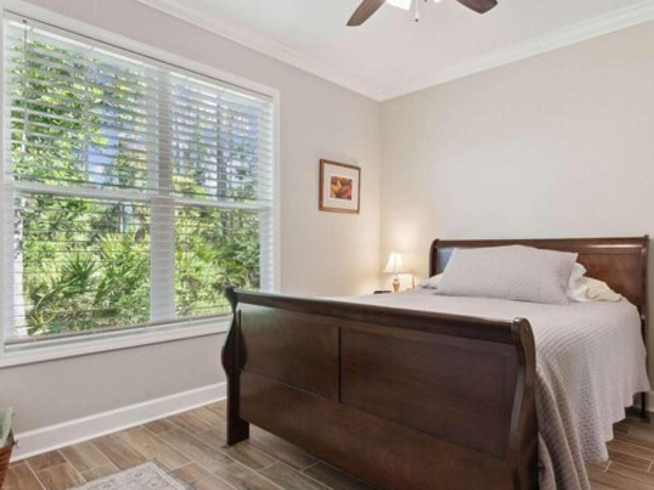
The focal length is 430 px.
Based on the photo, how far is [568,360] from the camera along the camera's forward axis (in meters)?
1.57

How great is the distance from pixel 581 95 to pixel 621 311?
1.63 meters

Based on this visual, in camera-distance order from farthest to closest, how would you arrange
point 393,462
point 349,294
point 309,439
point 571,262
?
point 349,294
point 571,262
point 309,439
point 393,462

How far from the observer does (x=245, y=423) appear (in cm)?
238

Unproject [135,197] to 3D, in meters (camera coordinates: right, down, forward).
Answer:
(-1.18, -0.29, 2.66)

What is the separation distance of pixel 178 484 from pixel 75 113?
6.59ft

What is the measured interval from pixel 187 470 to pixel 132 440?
537 millimetres

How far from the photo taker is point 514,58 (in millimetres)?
3441

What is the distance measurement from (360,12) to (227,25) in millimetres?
1124

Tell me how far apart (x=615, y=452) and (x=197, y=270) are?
8.84 ft

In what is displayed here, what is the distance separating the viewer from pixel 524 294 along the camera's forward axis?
2.63m

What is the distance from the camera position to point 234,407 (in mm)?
2332

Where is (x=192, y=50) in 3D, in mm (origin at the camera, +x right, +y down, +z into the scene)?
(-901, -1302, 2921)

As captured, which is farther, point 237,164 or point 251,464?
point 237,164

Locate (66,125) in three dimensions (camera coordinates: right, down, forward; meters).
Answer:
(-1.43, -0.65, 2.38)

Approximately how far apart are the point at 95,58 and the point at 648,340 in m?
3.88

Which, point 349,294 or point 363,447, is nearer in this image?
point 363,447

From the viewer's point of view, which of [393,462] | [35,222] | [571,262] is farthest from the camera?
[571,262]

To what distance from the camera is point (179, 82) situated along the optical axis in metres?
2.90

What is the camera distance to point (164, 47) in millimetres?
2774

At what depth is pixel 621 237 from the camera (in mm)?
2910

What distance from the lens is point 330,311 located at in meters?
1.82

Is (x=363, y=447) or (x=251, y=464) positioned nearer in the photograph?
(x=363, y=447)
